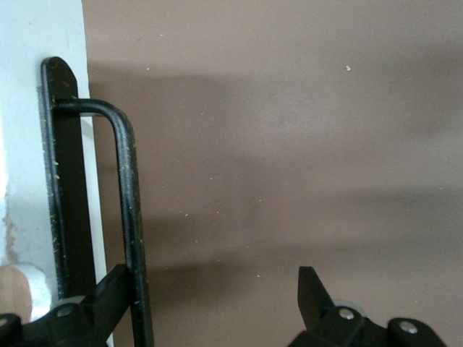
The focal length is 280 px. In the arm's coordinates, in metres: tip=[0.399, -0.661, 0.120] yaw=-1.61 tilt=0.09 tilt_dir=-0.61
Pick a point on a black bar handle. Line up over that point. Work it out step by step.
Black bar handle: at (73, 106)
Going straight down, the gripper lands at: (218, 234)
Error right in the image: about -0.076 m
Error up in the image: about 0.101 m
Image right, in the arm's axes = (cos(yaw), sin(yaw)) = (cos(-1.61), sin(-1.61)) = (-0.039, -0.999)
Image up, in the arm's axes = (-sin(yaw), cos(yaw)) = (0.999, -0.039)
Move = error right * image right + error up * image up = -0.076 * (-0.039, -0.999) + 0.101 * (0.999, -0.039) = (0.104, 0.072) m
New position = tip + move = (0.399, -0.661) + (0.104, 0.072) = (0.503, -0.589) m
Distance to move = sqrt(0.104^2 + 0.072^2) = 0.126 m
Lined up to begin with (within 0.02 m)? 0.126 >= 0.02, so no
